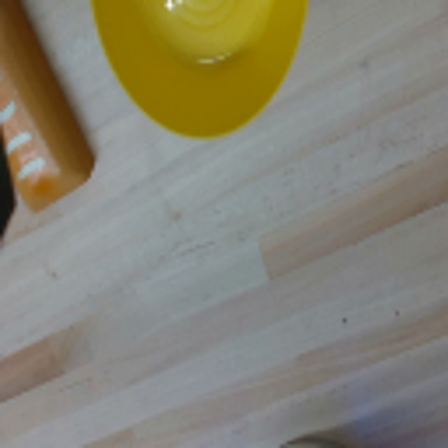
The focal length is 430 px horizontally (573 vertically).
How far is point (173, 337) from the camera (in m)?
0.381
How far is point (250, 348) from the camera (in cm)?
38.4
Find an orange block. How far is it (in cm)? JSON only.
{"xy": [36, 120], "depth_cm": 28.7}
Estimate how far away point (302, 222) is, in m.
0.333
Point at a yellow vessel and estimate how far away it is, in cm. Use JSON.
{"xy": [197, 57], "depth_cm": 28.5}
